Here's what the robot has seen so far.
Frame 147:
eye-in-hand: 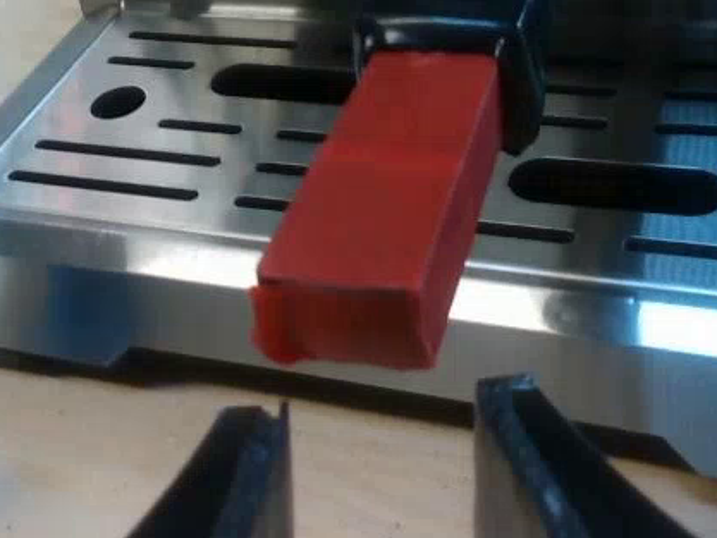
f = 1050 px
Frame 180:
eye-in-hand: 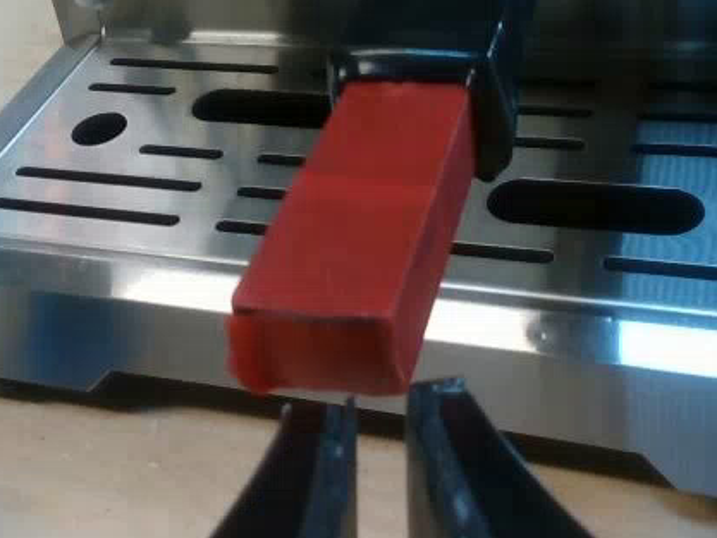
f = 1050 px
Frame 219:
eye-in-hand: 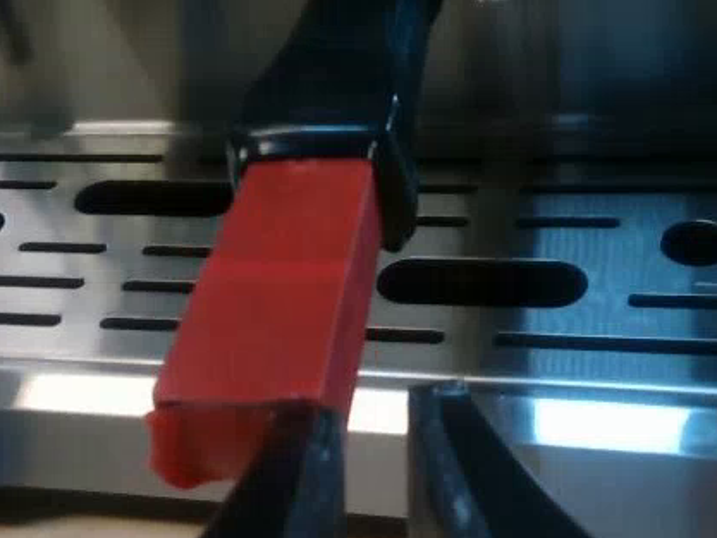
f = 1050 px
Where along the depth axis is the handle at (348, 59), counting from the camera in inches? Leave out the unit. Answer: 6.8
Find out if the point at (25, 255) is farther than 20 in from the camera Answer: No.
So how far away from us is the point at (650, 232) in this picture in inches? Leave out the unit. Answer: 11.2
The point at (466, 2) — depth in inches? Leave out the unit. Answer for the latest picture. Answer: 12.4
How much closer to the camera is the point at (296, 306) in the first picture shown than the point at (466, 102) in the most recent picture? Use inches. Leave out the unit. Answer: 8.2
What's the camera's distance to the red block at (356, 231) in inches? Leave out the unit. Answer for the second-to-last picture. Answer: 5.2
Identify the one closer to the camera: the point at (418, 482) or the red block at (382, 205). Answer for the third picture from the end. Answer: red block at (382, 205)
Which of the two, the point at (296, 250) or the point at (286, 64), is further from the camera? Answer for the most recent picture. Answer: point at (286, 64)
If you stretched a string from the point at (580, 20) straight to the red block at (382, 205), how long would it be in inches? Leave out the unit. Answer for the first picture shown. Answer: 8.8
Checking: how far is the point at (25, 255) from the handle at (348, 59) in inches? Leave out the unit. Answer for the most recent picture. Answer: 7.2
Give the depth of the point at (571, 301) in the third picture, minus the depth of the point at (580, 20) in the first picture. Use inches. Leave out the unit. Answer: -2.1
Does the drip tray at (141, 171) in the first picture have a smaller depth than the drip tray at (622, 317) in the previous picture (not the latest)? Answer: No.
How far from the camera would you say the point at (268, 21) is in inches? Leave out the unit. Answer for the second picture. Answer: 14.5
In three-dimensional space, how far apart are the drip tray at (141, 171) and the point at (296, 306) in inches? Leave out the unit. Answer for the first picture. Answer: 8.0
